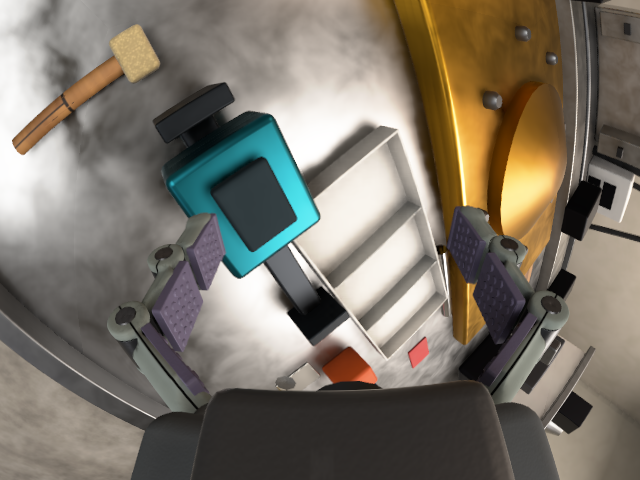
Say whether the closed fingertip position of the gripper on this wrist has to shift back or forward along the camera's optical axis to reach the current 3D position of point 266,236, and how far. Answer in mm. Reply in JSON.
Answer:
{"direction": "forward", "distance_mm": 63}

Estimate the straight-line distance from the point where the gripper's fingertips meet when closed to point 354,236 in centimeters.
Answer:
21.7

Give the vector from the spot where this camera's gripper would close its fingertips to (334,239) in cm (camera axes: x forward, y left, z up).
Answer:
(20.0, -0.9, -0.5)

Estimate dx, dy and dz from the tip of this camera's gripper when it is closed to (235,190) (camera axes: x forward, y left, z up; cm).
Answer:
(3.9, 5.7, 2.4)

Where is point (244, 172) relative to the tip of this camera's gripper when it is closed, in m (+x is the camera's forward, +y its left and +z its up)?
(0.038, 0.052, 0.034)

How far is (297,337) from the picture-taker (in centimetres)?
38.0

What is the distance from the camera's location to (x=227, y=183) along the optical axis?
0.574ft

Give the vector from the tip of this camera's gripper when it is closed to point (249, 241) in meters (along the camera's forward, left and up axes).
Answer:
(0.058, 0.053, -0.006)

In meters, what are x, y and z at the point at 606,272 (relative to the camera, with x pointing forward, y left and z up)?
(1.698, -2.216, -0.251)

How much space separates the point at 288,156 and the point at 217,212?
5.8 cm

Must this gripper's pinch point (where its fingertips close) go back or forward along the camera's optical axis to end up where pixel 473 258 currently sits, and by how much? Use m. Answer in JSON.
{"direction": "back", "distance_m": 0.026}

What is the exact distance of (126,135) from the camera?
19.3cm

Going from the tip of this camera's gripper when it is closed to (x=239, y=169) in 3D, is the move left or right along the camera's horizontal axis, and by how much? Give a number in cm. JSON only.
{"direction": "left", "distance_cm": 5.6}

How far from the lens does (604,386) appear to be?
2.141 meters

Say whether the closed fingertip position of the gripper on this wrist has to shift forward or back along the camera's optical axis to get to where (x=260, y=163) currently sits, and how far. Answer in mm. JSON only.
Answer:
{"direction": "forward", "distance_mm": 40}

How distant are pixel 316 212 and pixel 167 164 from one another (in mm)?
111

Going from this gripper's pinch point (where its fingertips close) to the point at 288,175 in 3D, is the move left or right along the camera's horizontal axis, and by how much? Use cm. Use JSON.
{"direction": "left", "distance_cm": 2.8}

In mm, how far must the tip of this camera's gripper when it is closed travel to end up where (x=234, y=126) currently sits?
103

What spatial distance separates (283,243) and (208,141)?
0.088m

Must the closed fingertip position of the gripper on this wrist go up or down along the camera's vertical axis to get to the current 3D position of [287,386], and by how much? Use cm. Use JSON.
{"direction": "down", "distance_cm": 2.2}
